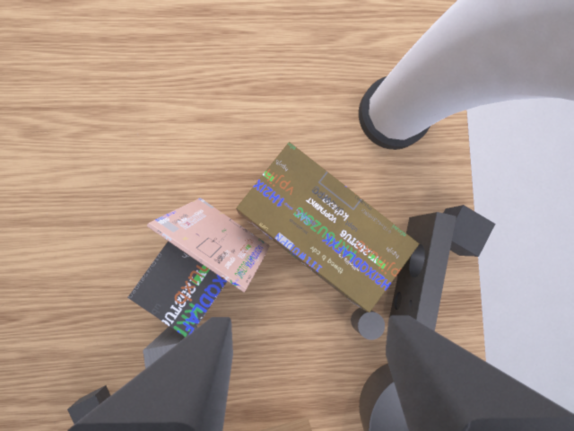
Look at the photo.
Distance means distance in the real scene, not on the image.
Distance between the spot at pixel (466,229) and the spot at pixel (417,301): 10.8 cm
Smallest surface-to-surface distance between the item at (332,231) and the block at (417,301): 0.8 cm
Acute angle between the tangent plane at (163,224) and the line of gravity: 20°
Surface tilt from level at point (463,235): 0°
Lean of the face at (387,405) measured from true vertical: 90°
